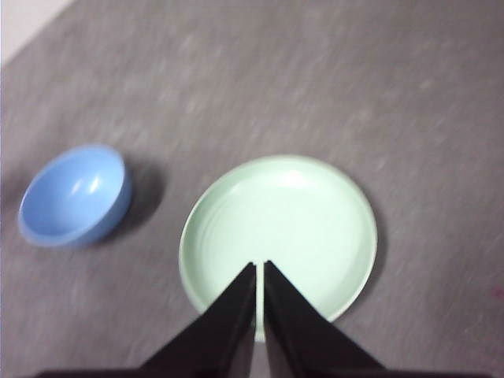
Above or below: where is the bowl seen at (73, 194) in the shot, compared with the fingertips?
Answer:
Above
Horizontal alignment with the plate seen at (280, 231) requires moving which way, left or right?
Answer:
Right
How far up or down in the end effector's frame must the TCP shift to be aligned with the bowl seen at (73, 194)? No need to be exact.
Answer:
Down 11 cm
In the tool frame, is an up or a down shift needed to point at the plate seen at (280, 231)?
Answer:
Down
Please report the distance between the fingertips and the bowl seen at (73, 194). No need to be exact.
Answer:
44 cm
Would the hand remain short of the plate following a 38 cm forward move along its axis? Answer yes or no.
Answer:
No
